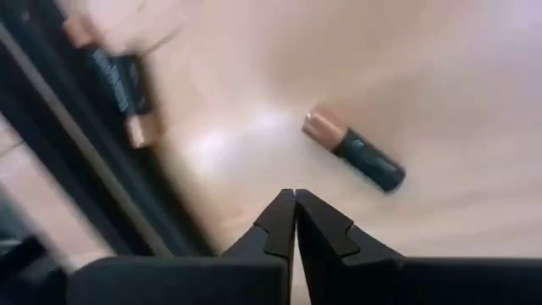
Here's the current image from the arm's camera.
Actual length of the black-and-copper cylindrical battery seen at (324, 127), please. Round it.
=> 5 centimetres
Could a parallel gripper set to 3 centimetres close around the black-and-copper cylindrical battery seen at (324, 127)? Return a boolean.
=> true
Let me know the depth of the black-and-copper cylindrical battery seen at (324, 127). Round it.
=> 13 centimetres
